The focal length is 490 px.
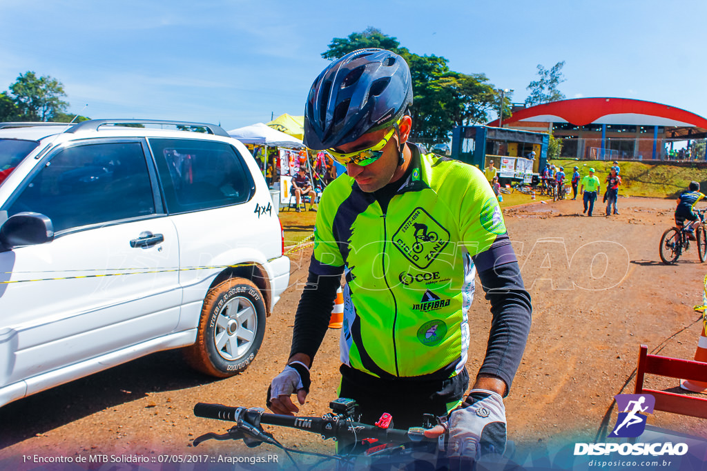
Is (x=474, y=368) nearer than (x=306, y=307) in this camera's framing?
No

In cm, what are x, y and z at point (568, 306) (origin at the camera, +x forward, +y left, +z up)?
(711, -314, -104)

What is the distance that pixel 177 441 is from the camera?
338 centimetres

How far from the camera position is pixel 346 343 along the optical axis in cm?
194

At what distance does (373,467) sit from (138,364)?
3986 millimetres

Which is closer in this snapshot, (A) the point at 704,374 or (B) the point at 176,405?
(A) the point at 704,374

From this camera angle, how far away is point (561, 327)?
20.2 ft

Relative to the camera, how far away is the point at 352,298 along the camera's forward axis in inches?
74.7

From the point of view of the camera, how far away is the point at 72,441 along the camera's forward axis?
10.9 ft

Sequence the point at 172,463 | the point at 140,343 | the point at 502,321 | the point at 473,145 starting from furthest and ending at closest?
the point at 473,145 > the point at 140,343 > the point at 172,463 > the point at 502,321

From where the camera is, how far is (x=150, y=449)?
3.24m

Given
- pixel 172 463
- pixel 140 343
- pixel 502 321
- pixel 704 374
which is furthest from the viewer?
pixel 140 343

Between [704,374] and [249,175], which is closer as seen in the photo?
[704,374]

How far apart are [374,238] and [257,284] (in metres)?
3.20

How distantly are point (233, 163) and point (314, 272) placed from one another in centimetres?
315

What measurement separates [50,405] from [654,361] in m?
4.24

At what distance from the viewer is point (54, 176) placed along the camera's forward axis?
338 centimetres

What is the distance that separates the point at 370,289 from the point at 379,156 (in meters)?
0.49

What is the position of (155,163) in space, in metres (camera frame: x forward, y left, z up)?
(4.07, 1.66, 0.60)

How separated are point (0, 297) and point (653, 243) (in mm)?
15027

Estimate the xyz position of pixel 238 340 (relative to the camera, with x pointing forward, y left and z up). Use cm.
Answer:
(450, 106, -97)

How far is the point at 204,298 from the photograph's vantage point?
4.14m

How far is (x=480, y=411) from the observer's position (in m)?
1.30
